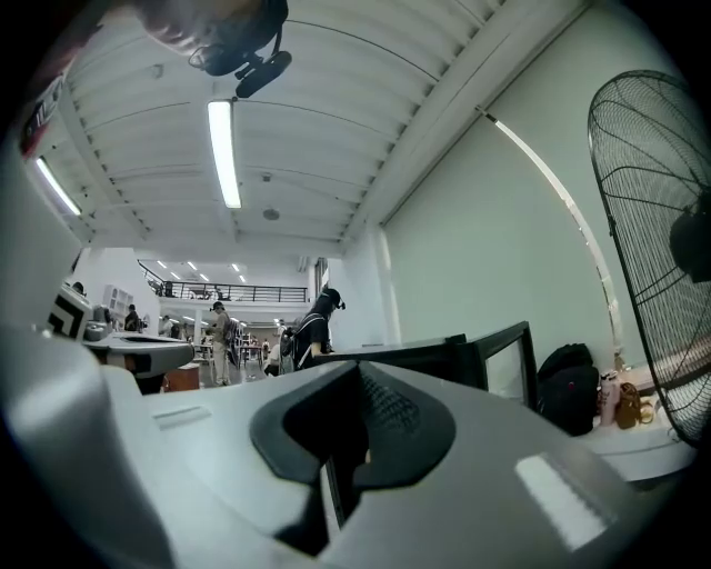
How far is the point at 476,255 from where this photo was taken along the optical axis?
1.08m

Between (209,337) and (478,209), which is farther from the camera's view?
(209,337)

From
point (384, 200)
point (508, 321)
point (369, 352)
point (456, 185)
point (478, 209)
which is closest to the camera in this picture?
point (369, 352)

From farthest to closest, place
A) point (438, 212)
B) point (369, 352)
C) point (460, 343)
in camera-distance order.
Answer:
1. point (438, 212)
2. point (369, 352)
3. point (460, 343)

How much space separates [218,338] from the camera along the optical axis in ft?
8.04

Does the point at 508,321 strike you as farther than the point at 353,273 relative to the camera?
No

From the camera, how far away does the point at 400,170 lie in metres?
1.54

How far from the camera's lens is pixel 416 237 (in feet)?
5.47

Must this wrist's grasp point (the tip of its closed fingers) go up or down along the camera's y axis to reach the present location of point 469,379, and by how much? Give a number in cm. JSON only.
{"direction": "down", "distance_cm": 11.2}

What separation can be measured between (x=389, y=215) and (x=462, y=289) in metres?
1.39

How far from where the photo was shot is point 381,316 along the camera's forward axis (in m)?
1.86

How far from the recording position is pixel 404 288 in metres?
1.81

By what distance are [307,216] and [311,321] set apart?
1687 millimetres

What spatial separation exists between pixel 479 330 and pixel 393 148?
6.236ft

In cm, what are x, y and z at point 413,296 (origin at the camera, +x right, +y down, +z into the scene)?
(57.6, 15.5, 167.8)

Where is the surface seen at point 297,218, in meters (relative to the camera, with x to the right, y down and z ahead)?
(-0.926, -0.958, 2.386)

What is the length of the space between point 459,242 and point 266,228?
8.823ft

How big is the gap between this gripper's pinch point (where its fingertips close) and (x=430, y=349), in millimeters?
270

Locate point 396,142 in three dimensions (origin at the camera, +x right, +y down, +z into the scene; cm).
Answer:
(40.3, -146.7, 145.8)

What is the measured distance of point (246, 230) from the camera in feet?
7.97

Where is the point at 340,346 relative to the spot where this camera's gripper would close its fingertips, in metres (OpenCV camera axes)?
(-0.329, 1.197, 2.986)

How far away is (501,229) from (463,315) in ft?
2.21

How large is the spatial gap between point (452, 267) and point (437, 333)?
595 mm

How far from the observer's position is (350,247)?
2850mm

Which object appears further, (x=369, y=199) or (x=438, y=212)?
(x=369, y=199)

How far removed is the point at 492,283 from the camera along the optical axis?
95.8cm

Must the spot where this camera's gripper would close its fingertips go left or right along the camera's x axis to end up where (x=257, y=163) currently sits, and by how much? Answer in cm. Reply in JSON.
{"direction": "left", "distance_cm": 109.1}
